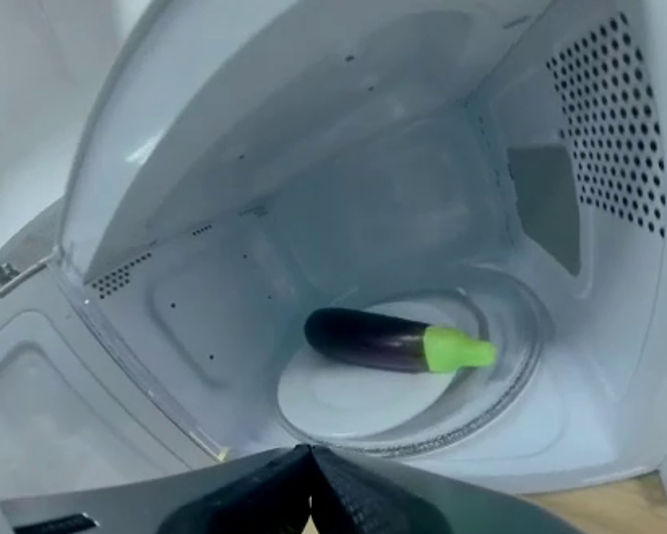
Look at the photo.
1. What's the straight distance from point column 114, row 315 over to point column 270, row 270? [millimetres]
Around 214 millimeters
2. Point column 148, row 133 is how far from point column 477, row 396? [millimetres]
Around 220 millimeters
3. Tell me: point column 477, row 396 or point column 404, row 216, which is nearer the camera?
Point column 477, row 396
